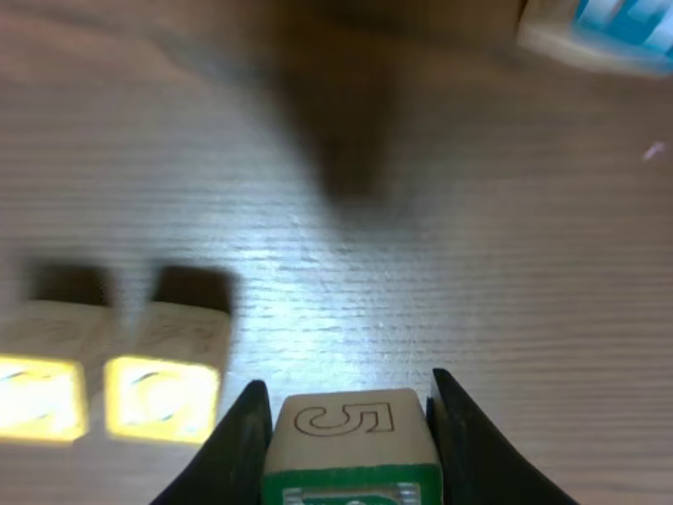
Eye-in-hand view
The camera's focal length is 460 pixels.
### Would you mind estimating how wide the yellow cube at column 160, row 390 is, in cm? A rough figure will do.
Roughly 3 cm.

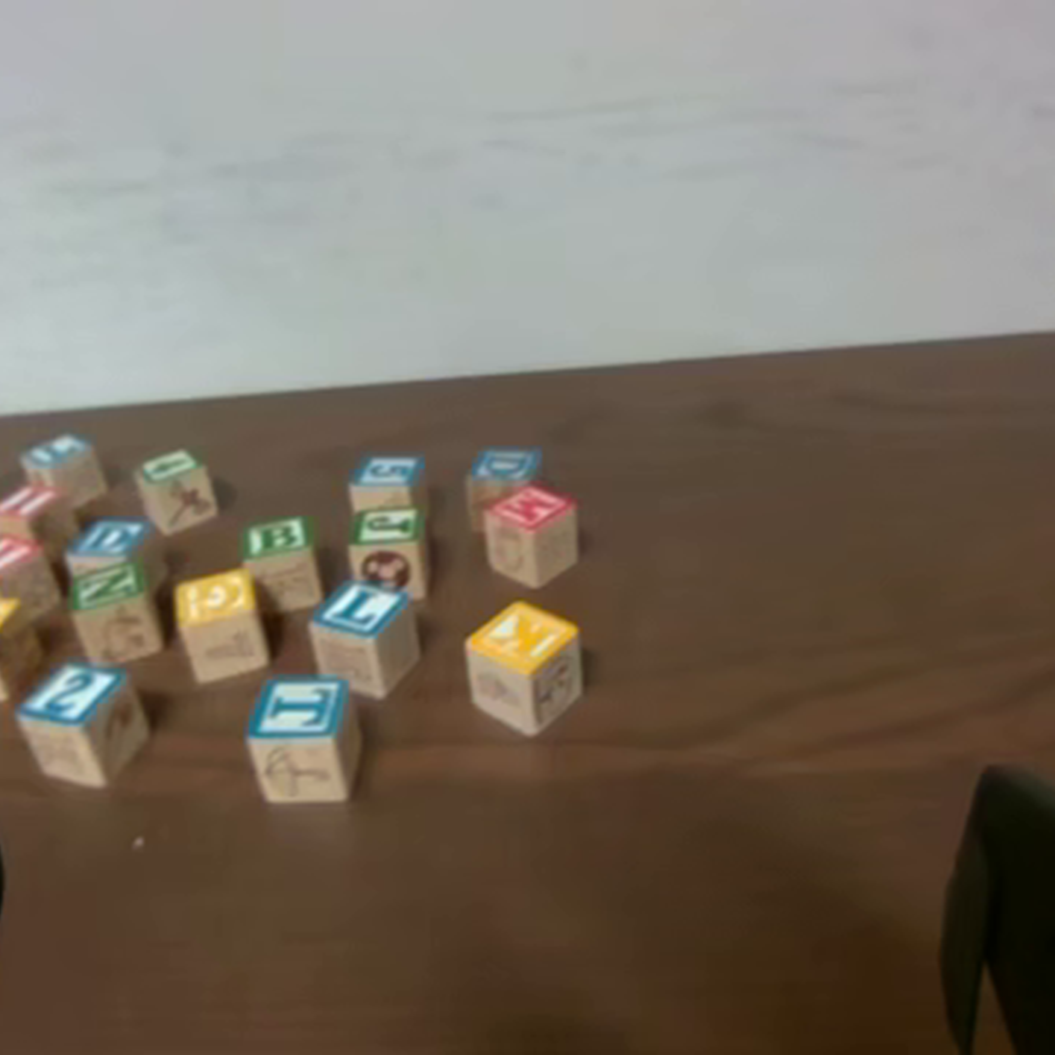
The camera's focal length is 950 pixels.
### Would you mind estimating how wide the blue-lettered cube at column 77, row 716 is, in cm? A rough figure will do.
Roughly 4 cm.

